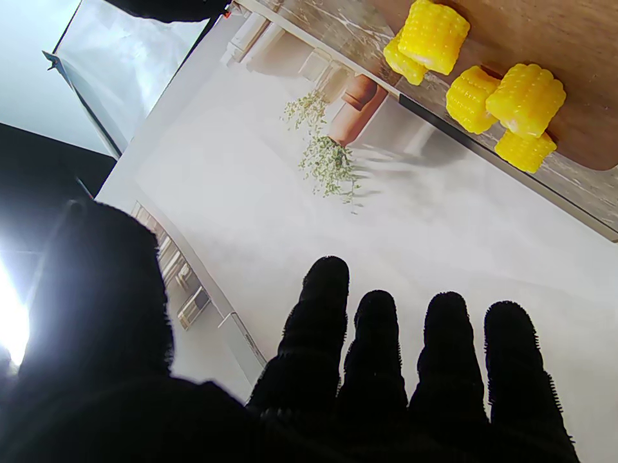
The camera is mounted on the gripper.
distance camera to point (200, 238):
0.960 m
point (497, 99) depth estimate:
0.229 m
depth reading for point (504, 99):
0.225 m
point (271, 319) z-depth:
0.791 m
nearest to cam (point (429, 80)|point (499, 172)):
point (429, 80)
